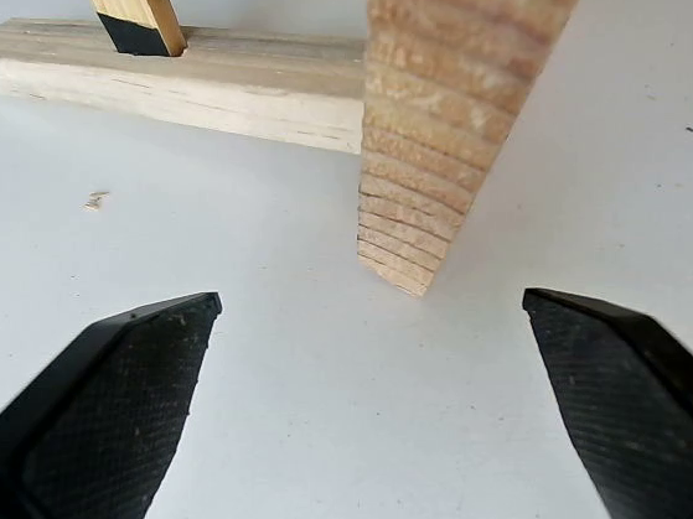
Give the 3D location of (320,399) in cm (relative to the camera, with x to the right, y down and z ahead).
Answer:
(-0.7, 4.0, 10.6)

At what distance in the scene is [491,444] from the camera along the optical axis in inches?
3.73

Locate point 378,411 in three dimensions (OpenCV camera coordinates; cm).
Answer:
(0.9, 4.3, 10.3)

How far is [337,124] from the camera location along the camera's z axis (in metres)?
0.130

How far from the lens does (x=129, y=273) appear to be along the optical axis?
0.432 feet

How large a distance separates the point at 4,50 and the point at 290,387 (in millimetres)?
199

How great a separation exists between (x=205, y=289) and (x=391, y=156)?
0.262 ft

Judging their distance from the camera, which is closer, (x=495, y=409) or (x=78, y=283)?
(x=495, y=409)

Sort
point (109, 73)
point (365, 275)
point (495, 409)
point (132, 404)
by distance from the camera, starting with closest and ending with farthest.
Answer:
point (132, 404) < point (495, 409) < point (365, 275) < point (109, 73)

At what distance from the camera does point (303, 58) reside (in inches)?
5.43

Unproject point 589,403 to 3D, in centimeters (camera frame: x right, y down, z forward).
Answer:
(4.7, 2.8, 7.0)

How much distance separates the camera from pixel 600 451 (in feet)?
0.217

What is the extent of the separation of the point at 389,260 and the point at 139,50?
0.129 metres

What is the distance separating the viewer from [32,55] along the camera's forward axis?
0.167m

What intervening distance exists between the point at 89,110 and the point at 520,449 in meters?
0.216

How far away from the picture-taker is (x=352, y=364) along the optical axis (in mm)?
109

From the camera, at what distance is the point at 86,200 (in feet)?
0.495

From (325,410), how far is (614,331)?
0.073 meters

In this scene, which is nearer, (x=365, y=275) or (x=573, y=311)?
(x=573, y=311)

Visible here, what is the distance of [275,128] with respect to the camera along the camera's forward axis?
14.0 cm

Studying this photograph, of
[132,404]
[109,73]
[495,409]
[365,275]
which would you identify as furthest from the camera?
[109,73]

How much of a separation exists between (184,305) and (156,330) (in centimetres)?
1.2

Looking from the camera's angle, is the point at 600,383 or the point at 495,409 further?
the point at 495,409
